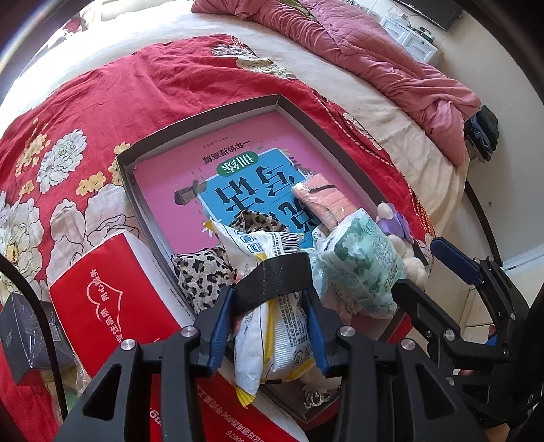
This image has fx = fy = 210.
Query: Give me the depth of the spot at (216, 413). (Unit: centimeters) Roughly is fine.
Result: Looks like 7 cm.
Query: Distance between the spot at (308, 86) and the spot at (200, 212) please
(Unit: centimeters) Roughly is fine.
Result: Roughly 34 cm.
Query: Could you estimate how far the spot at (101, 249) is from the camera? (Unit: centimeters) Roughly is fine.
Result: Maybe 9 cm.
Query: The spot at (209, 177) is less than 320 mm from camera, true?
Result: Yes.
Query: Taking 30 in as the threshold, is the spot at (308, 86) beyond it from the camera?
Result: No.
